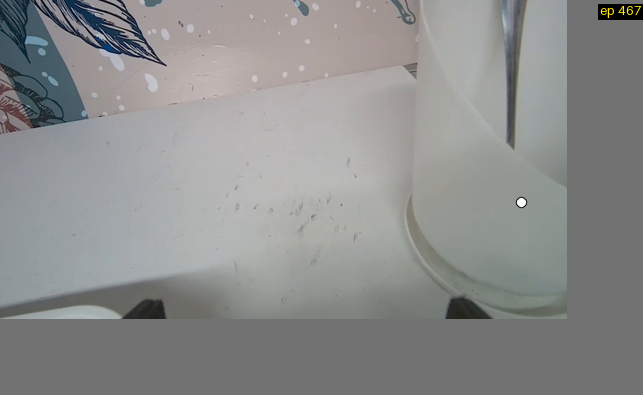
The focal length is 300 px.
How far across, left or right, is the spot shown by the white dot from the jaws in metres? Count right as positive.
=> 0.10
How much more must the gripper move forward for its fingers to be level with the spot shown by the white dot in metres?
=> 0.05
